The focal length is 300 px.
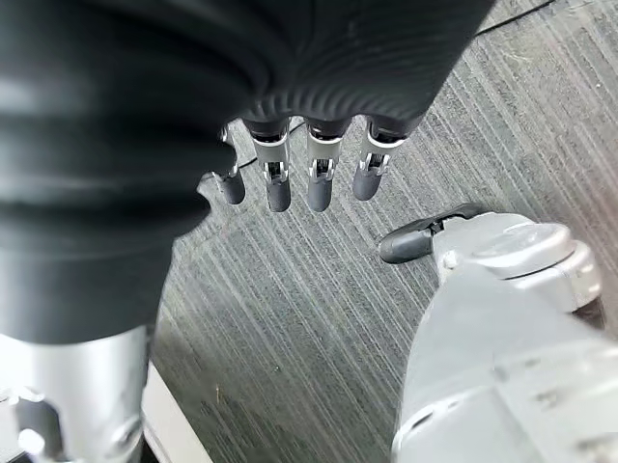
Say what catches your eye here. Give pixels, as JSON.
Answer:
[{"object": "dark striped floor", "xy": [319, 318]}]

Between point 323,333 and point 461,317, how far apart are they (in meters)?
0.480

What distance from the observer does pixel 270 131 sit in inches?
5.01

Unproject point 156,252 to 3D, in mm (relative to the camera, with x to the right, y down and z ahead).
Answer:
(-28, 1, 62)

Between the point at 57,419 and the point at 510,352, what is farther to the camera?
the point at 510,352

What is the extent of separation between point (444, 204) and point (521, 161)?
0.137 metres

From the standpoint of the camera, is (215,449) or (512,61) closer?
(512,61)

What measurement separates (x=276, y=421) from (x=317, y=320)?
11.28 inches

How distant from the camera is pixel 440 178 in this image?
565 mm

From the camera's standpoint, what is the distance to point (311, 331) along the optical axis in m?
0.688

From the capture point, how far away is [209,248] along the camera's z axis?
2.388 feet

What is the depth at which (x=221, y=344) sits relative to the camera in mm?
762

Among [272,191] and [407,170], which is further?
[407,170]

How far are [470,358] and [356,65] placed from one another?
0.170 m

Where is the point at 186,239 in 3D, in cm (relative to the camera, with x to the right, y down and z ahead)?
(-26.0, -1.7, 74.0)

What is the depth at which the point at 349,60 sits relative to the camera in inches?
2.57

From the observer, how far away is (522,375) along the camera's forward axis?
142 millimetres

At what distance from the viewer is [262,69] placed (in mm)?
60
